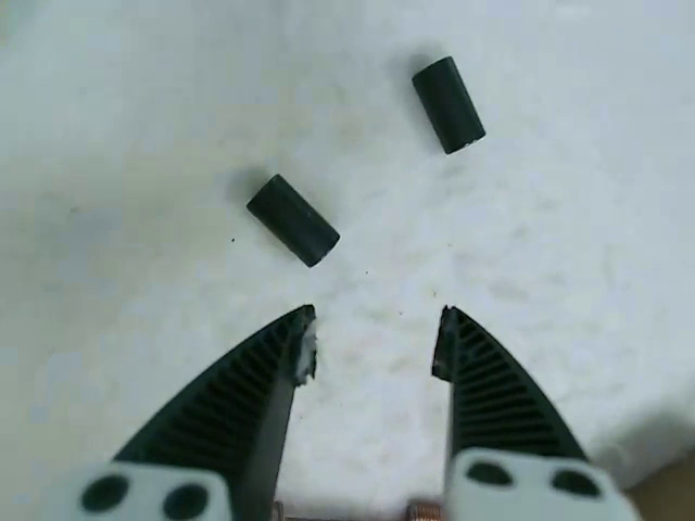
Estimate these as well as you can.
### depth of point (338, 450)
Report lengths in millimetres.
206 millimetres.

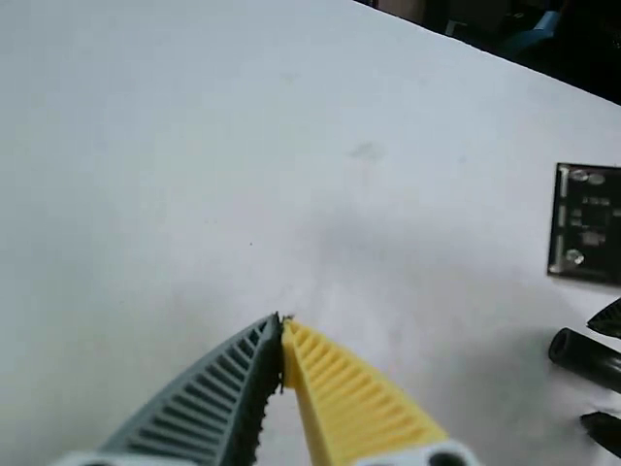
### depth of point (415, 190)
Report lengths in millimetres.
286 millimetres.

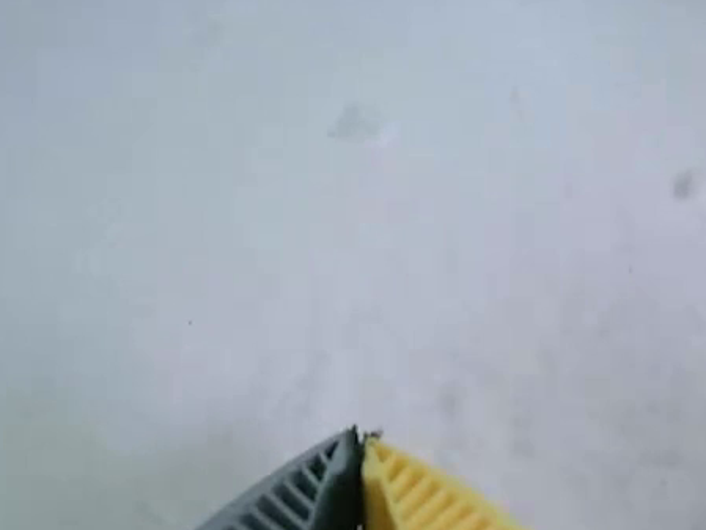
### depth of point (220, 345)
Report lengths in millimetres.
244 millimetres.

